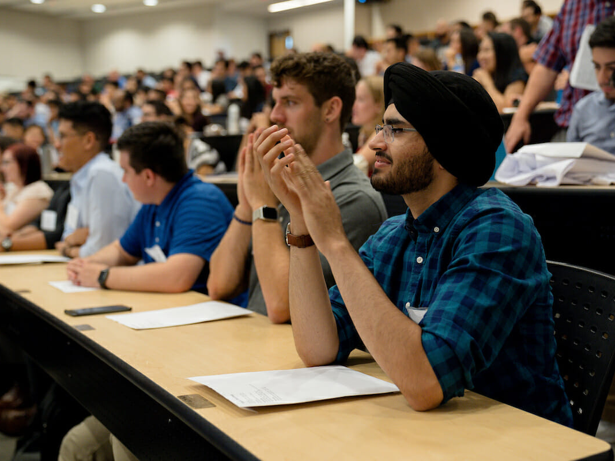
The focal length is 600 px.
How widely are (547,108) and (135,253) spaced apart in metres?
2.55

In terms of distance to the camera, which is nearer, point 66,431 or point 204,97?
point 66,431

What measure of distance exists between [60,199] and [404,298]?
2685 millimetres

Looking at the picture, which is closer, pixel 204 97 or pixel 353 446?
pixel 353 446

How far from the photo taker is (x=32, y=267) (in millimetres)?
2622

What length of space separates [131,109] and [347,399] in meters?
8.97

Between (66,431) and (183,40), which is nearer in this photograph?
(66,431)

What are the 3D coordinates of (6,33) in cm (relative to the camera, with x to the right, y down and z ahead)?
(-876, -572, 1754)

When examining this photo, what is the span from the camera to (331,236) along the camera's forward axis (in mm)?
1141

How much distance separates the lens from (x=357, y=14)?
13.5 m

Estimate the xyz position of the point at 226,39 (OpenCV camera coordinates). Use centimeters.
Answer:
(-215, -509, 1603)

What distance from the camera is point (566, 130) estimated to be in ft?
10.5

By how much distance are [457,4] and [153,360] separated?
12.4m

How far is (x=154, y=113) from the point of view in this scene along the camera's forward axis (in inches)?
194

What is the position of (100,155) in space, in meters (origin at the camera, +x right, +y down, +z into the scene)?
(-1.05, -0.38, 3.04)

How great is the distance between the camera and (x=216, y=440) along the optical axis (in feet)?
2.92

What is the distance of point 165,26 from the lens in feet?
55.4

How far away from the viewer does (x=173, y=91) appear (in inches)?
436

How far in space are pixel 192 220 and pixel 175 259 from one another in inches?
6.8

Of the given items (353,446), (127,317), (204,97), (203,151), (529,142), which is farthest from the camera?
(204,97)

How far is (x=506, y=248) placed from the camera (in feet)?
3.26

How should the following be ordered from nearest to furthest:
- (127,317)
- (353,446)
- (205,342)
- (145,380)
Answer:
(353,446), (145,380), (205,342), (127,317)

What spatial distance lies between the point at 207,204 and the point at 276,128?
93 cm
